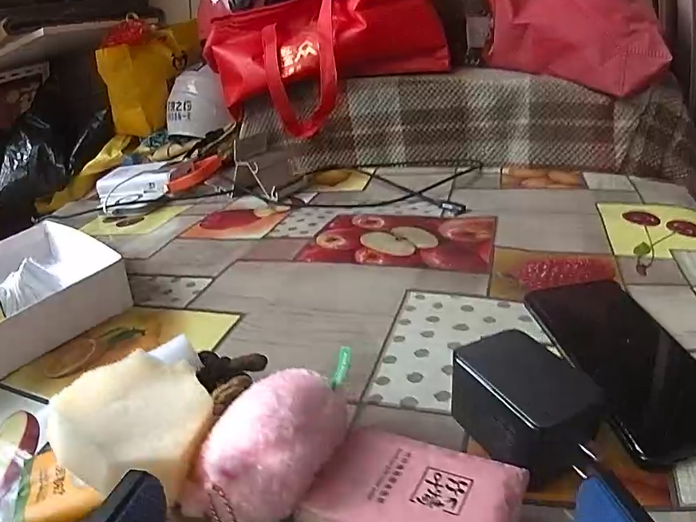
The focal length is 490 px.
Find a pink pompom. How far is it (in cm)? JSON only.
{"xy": [272, 440], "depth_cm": 15.6}
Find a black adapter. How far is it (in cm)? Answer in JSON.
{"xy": [520, 401], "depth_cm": 18.6}
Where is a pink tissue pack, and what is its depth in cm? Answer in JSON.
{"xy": [423, 516], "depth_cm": 15.3}
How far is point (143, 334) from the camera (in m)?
0.32
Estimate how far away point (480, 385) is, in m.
0.20
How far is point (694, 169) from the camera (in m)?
0.56
